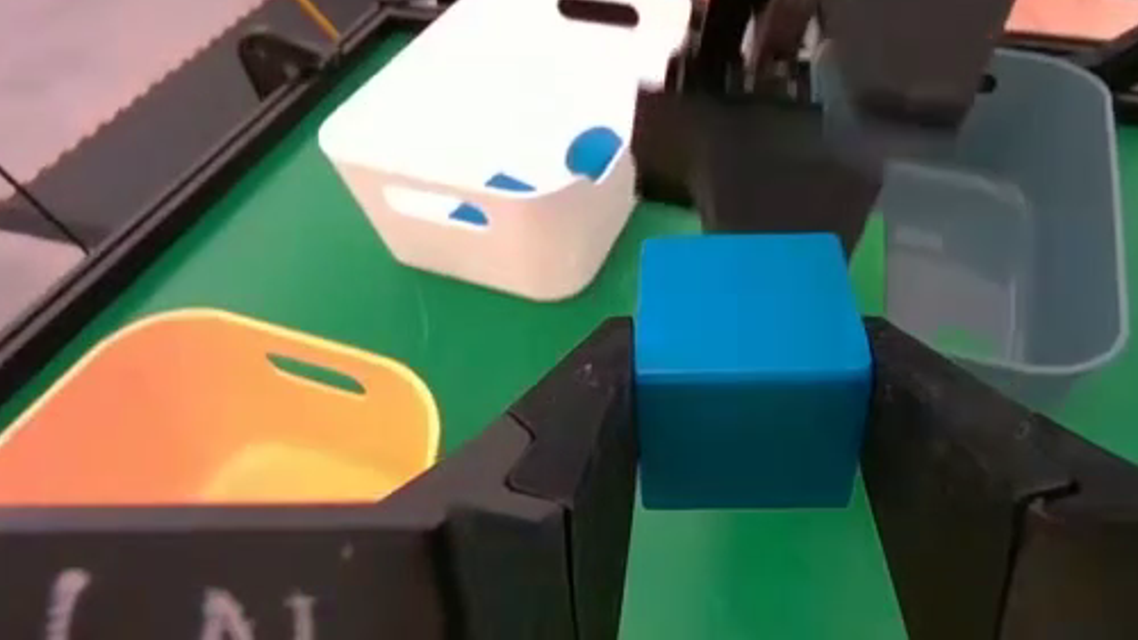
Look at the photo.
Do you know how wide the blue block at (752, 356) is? Approx. 0.029 metres.
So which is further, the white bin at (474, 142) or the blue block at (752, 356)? The white bin.
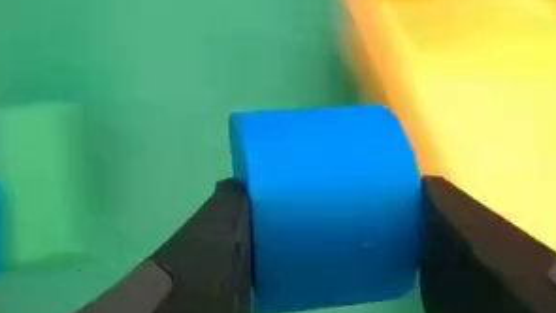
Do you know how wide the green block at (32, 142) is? Approx. 0.031 metres.
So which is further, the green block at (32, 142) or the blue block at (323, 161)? The green block.
